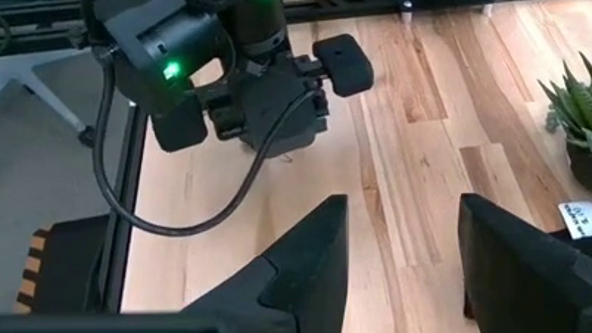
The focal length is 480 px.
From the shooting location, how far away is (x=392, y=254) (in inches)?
16.22

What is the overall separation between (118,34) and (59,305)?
3.946 feet

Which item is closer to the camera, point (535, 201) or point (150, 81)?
point (150, 81)

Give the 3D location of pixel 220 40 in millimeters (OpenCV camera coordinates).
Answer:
(-47, -81, 309)

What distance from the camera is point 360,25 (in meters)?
0.583

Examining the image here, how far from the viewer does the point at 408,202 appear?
0.439m

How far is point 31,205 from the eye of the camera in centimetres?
151.8

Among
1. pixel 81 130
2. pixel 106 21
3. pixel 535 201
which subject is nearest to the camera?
pixel 106 21

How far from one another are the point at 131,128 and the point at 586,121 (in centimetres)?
44.0

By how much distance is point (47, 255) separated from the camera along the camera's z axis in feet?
4.561

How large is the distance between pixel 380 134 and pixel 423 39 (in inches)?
6.28

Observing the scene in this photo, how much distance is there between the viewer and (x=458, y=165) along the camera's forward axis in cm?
45.4

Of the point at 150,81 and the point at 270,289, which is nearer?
the point at 270,289

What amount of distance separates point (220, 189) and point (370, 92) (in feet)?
0.626

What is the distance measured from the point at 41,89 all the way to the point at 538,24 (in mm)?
1547

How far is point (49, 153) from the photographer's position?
162.4 cm

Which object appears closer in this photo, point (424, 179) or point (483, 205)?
point (483, 205)

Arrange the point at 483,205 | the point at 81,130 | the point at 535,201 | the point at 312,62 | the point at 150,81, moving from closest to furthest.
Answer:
the point at 483,205 → the point at 150,81 → the point at 312,62 → the point at 535,201 → the point at 81,130

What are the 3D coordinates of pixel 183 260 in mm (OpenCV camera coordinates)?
(-94, 79, 433)

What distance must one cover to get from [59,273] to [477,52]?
1225mm

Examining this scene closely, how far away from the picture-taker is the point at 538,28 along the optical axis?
1.807 feet

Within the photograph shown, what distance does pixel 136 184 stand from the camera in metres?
0.485

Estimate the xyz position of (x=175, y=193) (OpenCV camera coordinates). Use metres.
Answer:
(-0.110, 0.025, 0.473)
